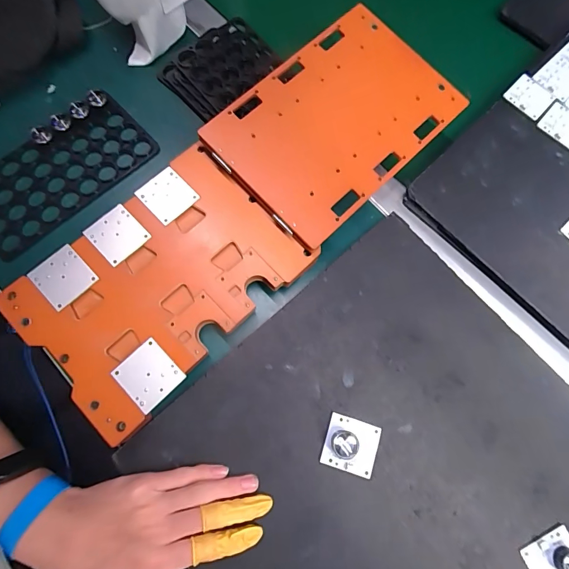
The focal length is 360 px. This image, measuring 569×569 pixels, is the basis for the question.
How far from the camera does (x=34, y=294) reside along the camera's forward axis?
0.319 meters

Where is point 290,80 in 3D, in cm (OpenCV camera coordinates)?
(0.6, -20.4, 35.8)

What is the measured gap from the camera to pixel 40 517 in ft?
0.930

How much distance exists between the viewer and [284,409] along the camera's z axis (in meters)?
0.337

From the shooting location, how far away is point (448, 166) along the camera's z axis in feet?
1.295

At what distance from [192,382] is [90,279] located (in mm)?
133

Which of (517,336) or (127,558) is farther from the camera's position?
(517,336)

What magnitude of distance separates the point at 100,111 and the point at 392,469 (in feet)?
1.545

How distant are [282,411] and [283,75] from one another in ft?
1.080

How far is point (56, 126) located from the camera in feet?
1.234

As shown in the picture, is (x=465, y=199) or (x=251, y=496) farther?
(x=465, y=199)

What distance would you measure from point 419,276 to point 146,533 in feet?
1.091

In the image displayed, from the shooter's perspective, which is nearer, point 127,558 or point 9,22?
point 127,558

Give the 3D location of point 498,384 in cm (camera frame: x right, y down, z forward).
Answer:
(20.5, 9.5, 35.3)

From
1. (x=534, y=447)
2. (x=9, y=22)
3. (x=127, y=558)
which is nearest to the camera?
(x=127, y=558)

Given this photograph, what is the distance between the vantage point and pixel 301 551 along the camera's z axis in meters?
0.313

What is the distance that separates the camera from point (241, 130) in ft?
1.152

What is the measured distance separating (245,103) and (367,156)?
131mm

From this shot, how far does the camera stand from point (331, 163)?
0.347m

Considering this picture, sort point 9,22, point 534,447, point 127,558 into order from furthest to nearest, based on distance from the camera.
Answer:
point 9,22 → point 534,447 → point 127,558

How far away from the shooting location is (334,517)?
1.053 ft

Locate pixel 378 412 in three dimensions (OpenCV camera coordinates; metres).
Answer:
(0.087, 0.119, 0.343)

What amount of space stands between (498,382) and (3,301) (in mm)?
462
